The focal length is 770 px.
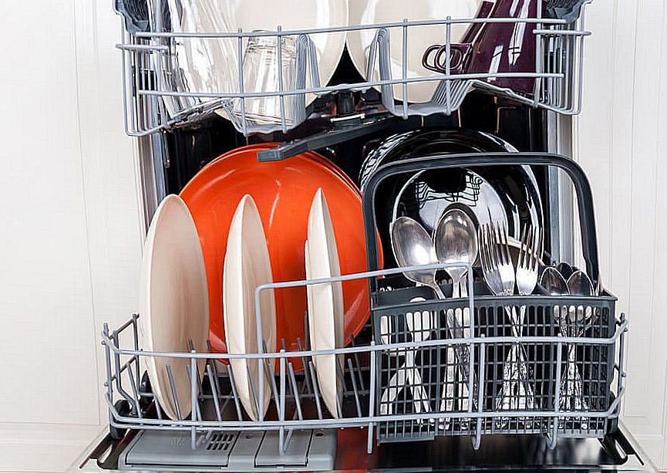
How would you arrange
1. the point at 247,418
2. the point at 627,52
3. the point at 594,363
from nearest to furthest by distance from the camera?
the point at 594,363 → the point at 247,418 → the point at 627,52

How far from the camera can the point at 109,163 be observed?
1.18m

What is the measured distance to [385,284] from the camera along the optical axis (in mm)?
941

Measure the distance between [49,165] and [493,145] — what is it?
66cm

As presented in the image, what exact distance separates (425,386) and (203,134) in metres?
0.48

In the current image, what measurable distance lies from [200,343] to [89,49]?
52cm

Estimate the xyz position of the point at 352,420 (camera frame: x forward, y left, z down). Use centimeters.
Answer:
(69, -2, 16)

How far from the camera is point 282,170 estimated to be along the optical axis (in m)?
0.97

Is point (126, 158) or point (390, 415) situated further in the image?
point (126, 158)

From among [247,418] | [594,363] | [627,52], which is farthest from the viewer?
[627,52]

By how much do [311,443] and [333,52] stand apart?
45 centimetres

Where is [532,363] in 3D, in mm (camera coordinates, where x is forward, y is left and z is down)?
(698, -180, 115)

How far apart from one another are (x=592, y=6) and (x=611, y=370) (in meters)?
0.61

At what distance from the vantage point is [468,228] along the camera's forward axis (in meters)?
0.90

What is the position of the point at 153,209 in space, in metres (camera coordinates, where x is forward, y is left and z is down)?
(1.00, 0.23, -0.03)

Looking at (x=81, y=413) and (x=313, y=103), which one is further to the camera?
(x=81, y=413)

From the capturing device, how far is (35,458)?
1.28 m

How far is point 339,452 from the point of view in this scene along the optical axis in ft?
2.48

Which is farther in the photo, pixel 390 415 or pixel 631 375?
pixel 631 375

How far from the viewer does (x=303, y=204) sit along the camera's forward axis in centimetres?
96

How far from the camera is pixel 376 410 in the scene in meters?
0.72

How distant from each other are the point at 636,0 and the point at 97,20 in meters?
0.78

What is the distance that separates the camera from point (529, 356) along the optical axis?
754mm
